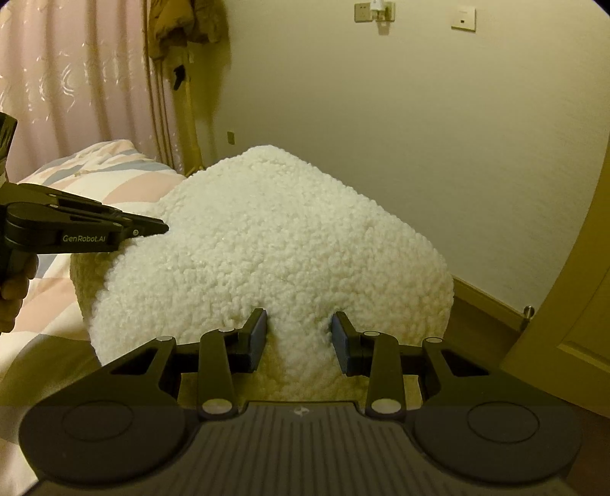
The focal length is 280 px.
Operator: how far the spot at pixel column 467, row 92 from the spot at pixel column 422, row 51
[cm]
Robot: The distance separating the spot at pixel column 467, row 92 and the spot at pixel column 422, row 51 is roughly 21.5 cm.
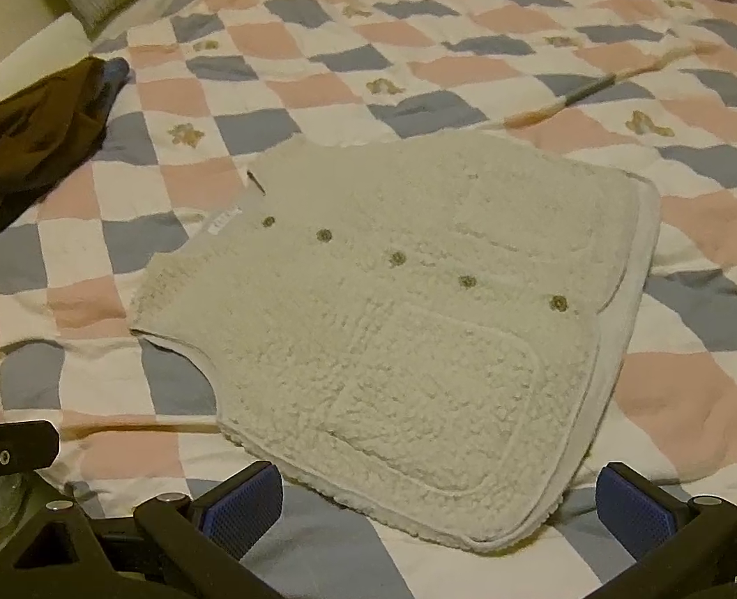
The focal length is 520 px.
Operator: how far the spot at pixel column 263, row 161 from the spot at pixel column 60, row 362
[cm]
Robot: The distance separating the spot at pixel column 263, row 161 and the spot at pixel column 60, row 362 is roughly 40.8 cm.
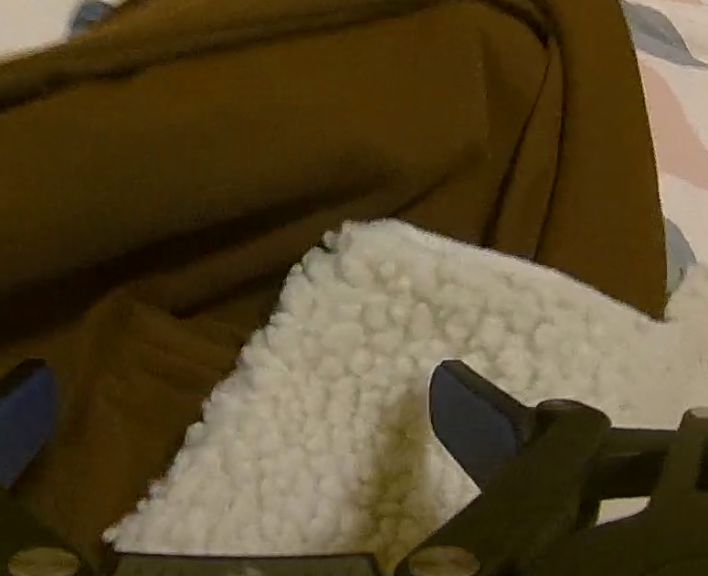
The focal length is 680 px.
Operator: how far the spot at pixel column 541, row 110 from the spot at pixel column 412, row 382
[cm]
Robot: The distance separating the spot at pixel column 541, row 110 and the spot at pixel column 412, row 382 is roughly 9.9 cm.
